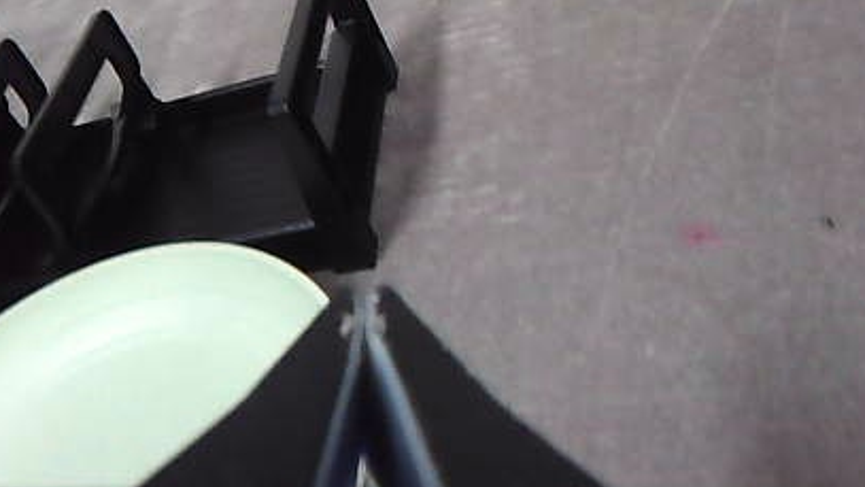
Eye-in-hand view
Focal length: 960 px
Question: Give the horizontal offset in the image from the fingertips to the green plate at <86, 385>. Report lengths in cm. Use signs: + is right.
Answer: -10

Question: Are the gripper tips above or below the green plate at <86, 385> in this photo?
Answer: above

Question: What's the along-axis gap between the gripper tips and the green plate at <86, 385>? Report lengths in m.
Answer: 0.18

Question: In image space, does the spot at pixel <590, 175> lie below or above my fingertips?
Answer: above

